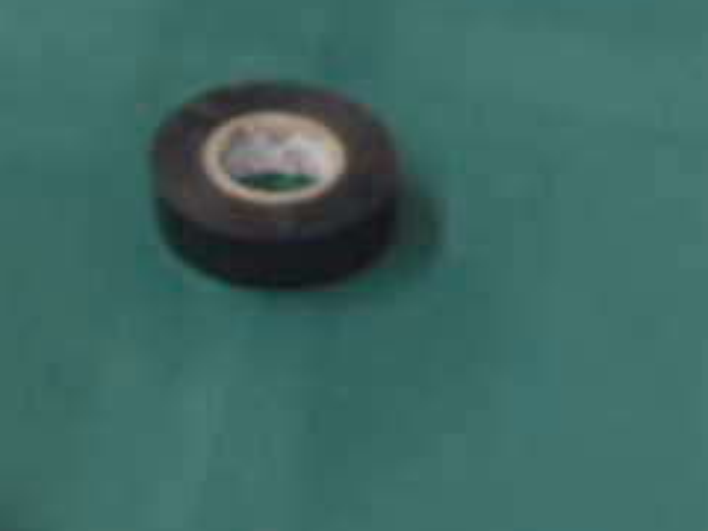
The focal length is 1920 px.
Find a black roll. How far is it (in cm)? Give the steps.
Location: (272, 172)
Opposite edges: (154, 184), (396, 184)
Apparent span = 396 - 154 = 242 px
Actual span ≈ 6.3 cm
Depth = focal length · actual span / apparent span = 1920 · 6.3 / 242 = 50.0 cm
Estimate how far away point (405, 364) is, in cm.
49.6
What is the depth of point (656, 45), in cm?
60.1
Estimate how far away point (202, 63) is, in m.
0.56
